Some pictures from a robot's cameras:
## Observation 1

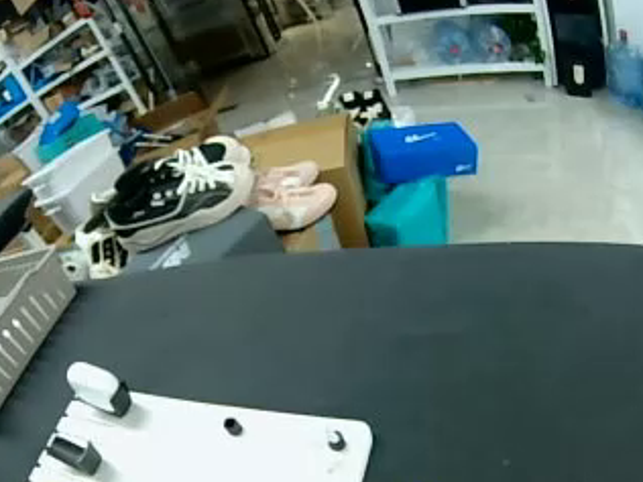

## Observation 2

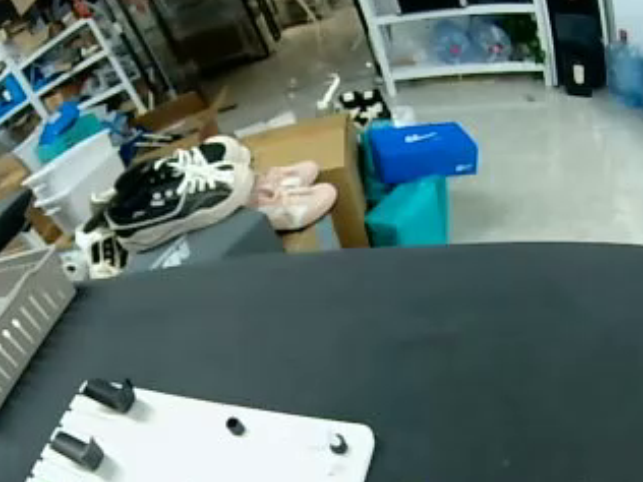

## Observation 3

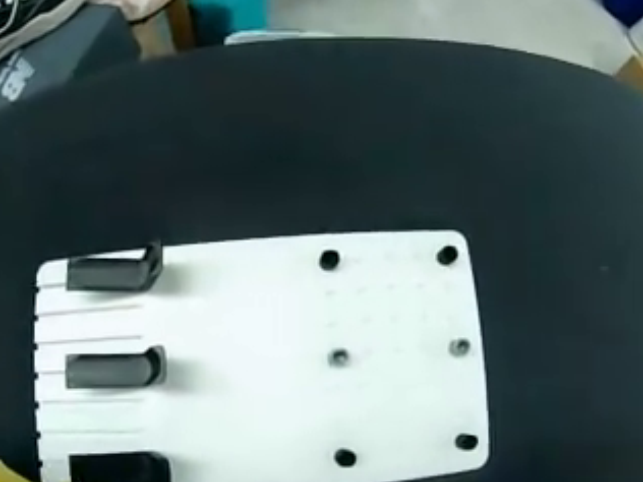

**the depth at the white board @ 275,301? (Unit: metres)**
0.26 meters

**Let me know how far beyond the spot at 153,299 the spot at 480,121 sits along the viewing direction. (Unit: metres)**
0.09 meters

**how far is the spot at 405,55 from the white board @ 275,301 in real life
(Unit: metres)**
0.25 meters

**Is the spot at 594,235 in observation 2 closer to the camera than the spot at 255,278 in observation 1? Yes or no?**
no

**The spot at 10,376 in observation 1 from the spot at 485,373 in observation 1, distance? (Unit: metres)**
0.53 meters

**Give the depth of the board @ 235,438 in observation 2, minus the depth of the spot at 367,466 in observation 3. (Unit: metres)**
0.05 meters

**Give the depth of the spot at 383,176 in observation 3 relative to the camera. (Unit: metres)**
0.31 meters

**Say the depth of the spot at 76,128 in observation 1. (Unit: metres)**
2.38 meters

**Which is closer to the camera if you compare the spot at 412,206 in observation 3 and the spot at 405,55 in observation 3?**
the spot at 412,206 in observation 3

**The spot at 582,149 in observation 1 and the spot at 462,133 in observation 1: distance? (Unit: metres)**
1.04 meters

